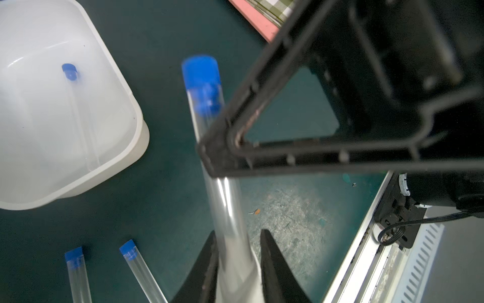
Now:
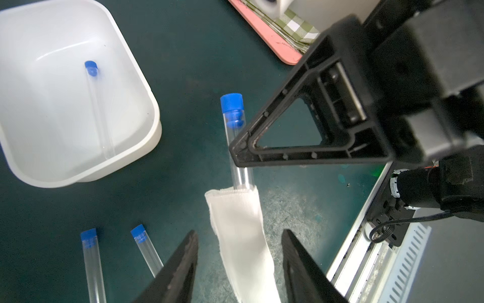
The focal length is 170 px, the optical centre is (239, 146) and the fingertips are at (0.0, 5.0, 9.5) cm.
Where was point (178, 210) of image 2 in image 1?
[170, 222]
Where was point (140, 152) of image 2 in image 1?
[124, 162]
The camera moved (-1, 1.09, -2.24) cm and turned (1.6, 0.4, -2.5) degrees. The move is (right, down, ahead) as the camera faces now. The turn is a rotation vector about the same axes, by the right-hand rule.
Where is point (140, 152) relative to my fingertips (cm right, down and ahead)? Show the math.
Match in image 1: (124, 162)
Lens distortion: small
Corrected for the turn = (124, 162) rotated by (-1.6, -0.4, 2.5) degrees = (121, 162)
Shift in x = 121 - 140 = -19 px
Pixels from centre = 121 - 239 = -118 px
Depth = (focal length * move right - pixels from centre * move ahead) / shift = (170 * (-1) - (-118) * (-2.24)) / (-19) = (-170 - 264.32) / (-19) = -434.32 / (-19) = 22.9 cm
Right of the camera = (x - centre x) * depth / focal length = (140 - 239) * 22.9 / 170 = -13.3 cm
Down from the camera = (y - centre y) * depth / focal length = (152 - 146) * 22.9 / 170 = 0.8 cm
Offset = (right, down, depth) - fingertips = (-13.3, 0.8, 22.9) - (0.0, 5.0, 9.5) = (-13.3, -4.2, 13.4) cm
Would the fingertips close on that exact spot? no
